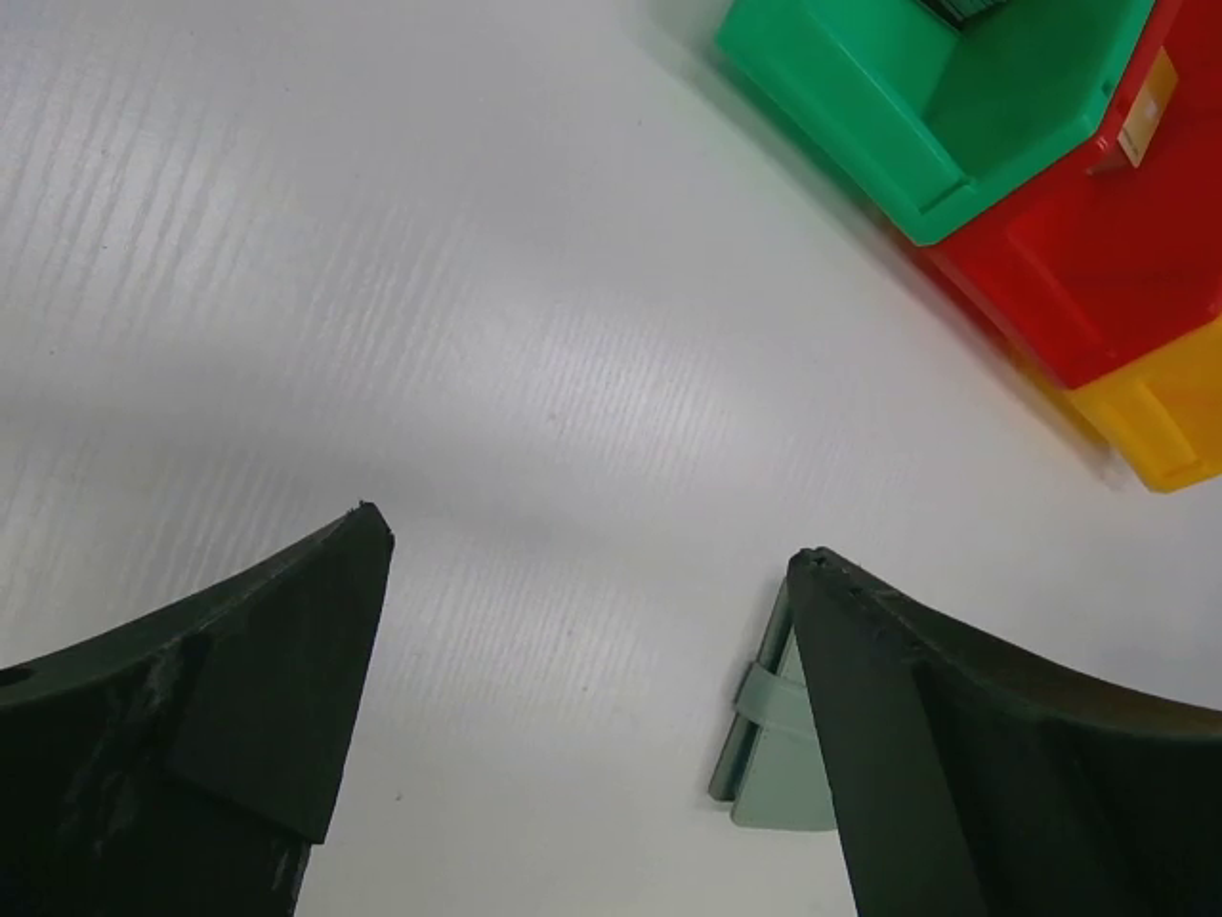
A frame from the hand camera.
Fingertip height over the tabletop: 0.110 m
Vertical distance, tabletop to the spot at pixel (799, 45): 0.039 m
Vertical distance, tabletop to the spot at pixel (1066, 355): 0.036 m
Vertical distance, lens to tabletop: 0.239 m
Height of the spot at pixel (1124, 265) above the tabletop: 0.037 m
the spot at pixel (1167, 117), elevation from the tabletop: 0.027 m
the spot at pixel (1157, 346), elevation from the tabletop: 0.061 m
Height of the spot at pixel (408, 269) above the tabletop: 0.000 m
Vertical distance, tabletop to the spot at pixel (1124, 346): 0.051 m
